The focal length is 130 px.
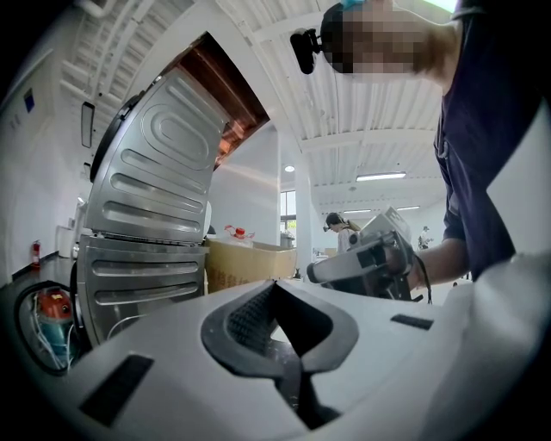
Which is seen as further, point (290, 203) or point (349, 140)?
point (290, 203)

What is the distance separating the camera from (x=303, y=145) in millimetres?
2052

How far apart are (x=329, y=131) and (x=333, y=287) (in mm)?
2358

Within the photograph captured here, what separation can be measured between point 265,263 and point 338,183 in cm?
369.8

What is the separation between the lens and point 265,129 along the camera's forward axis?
1.65 metres

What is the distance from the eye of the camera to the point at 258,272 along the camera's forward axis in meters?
0.68

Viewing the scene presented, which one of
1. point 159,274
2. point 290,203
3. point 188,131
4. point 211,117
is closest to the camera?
point 159,274

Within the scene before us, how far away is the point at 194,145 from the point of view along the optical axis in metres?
0.51

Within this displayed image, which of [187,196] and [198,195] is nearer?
[187,196]

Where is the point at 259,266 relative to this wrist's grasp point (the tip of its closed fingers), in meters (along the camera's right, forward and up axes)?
(-0.096, 0.575, -0.212)

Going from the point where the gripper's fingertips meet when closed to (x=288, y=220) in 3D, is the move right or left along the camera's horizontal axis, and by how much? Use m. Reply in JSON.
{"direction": "right", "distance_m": 0.408}

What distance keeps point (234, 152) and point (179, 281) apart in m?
1.83

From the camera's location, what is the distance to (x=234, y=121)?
1385mm

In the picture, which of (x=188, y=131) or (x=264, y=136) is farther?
(x=264, y=136)

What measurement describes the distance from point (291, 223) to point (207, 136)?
3.57 m

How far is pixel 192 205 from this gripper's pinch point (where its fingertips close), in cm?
57.2

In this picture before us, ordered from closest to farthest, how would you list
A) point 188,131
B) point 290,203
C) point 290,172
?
1. point 188,131
2. point 290,172
3. point 290,203

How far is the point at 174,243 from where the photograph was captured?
0.43 m

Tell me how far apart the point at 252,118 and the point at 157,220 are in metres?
1.62

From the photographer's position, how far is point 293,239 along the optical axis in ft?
6.97

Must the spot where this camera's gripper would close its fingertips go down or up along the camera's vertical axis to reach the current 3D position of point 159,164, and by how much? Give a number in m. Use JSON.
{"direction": "up", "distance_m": 0.258}

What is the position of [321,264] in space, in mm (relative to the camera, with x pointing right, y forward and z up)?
(53, 139, -53)

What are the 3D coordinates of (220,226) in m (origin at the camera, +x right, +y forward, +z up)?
(-0.692, 1.566, -0.107)

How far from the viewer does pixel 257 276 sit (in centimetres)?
67.7

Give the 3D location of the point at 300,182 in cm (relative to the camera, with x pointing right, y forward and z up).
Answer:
(44.7, 229.3, 66.5)

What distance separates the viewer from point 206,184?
1.952 ft

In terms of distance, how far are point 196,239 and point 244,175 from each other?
4.129 feet
